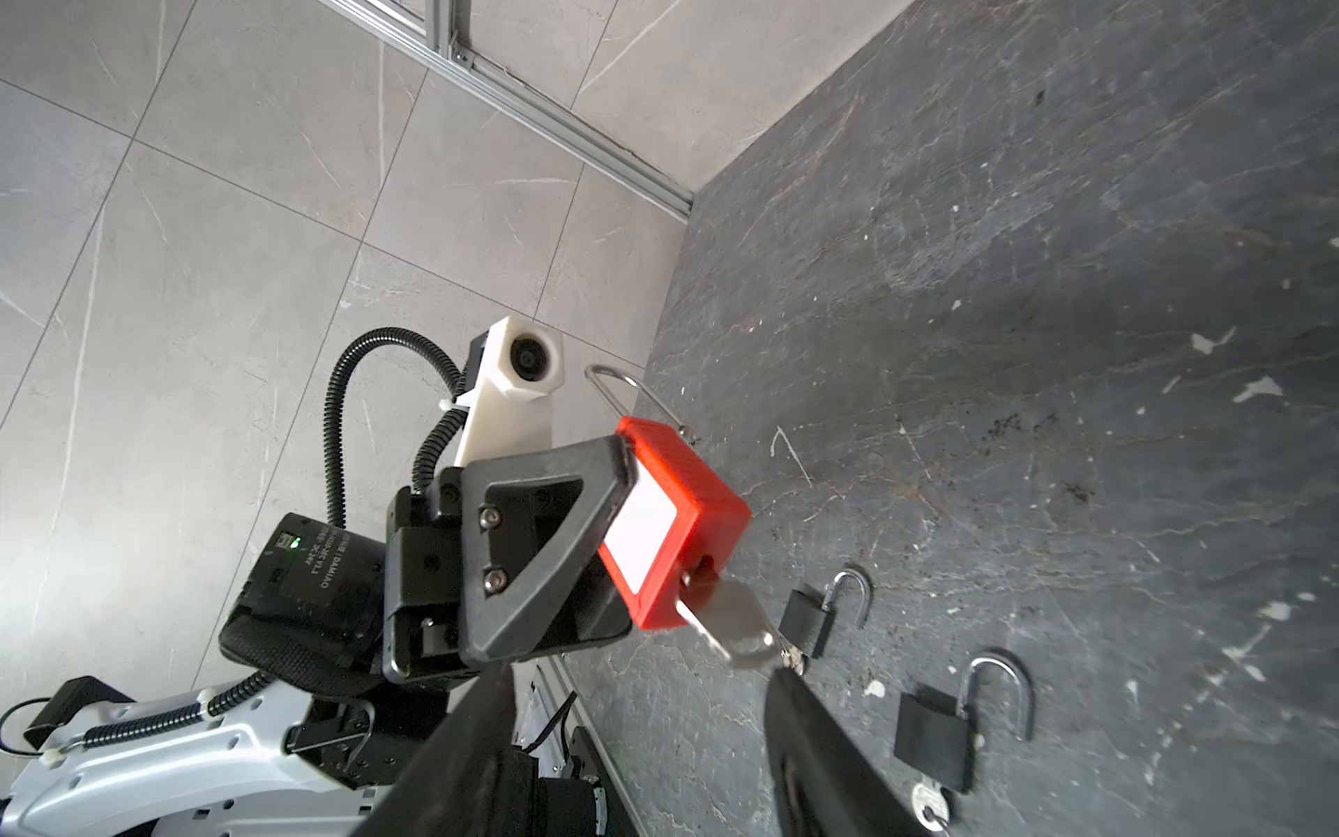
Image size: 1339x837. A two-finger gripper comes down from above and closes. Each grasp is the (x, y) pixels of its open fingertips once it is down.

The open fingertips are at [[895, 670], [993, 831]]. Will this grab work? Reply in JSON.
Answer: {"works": true}

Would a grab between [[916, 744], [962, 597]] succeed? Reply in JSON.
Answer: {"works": false, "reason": "finger_hits_object"}

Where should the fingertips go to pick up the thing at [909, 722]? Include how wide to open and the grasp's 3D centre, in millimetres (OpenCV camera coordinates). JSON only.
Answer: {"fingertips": [[888, 707], [1001, 763]], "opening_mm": 54, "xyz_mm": [142, 140, 223]}

